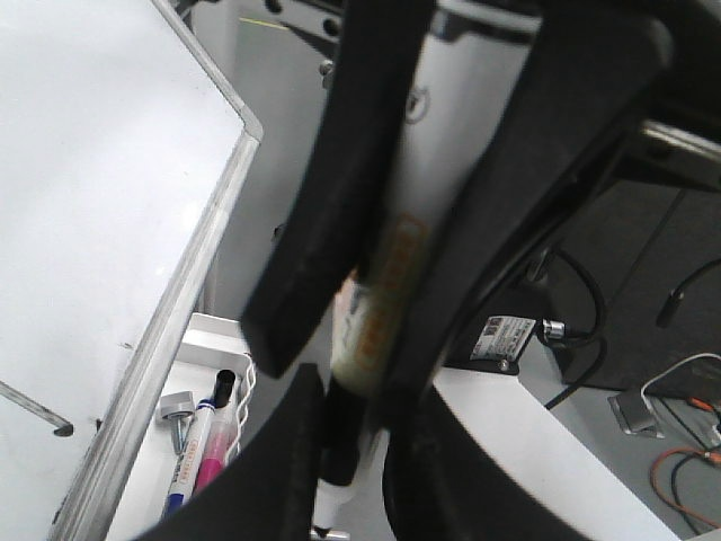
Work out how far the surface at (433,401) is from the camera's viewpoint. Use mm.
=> 96
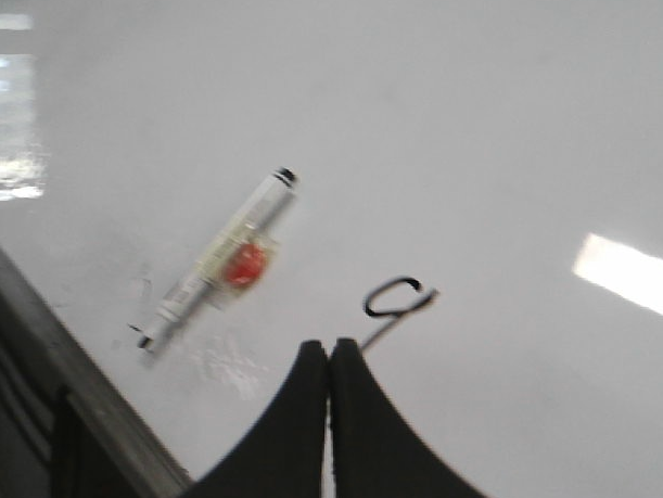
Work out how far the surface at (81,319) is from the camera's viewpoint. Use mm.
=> 363
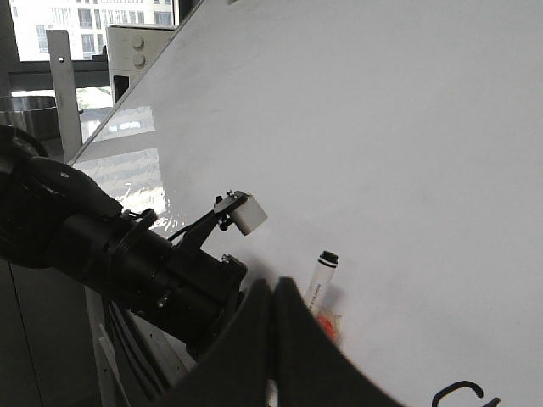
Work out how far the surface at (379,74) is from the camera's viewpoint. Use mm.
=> 442
